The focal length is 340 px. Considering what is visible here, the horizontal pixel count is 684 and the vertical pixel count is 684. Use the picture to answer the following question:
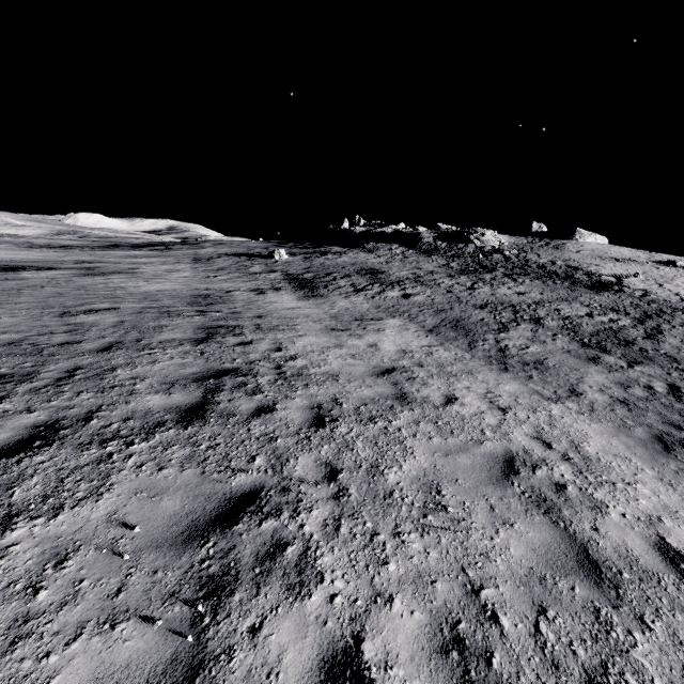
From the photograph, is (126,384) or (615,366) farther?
(615,366)

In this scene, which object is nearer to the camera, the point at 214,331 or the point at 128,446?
the point at 128,446

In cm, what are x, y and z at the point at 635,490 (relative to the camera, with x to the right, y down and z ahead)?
(447, 226, 521)

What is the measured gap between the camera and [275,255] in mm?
34531

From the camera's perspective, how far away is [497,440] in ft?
19.8

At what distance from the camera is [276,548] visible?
3498 mm

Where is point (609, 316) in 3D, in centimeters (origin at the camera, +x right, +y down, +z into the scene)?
(1398, -131, 1786)

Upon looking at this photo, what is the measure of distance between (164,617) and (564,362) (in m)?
12.7

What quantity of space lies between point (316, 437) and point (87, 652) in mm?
3417

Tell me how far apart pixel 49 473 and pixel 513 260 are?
41603 millimetres

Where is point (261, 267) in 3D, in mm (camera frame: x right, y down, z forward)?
(-6831, -6288, 28953)

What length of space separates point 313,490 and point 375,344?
7507 mm

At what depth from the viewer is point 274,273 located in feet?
87.5

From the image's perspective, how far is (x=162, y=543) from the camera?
3.41 metres

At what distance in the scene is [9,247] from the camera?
28.4 metres

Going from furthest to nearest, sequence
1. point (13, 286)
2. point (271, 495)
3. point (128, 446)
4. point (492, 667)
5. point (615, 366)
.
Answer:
point (13, 286), point (615, 366), point (128, 446), point (271, 495), point (492, 667)

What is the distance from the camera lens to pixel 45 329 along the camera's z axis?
9203 mm

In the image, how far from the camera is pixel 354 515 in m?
4.04

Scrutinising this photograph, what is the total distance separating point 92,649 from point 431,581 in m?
2.84

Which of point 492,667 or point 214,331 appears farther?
point 214,331

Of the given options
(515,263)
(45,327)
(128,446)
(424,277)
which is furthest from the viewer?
(515,263)

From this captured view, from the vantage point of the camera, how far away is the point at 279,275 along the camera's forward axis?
85.0 feet

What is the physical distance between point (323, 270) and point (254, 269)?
18.2 ft
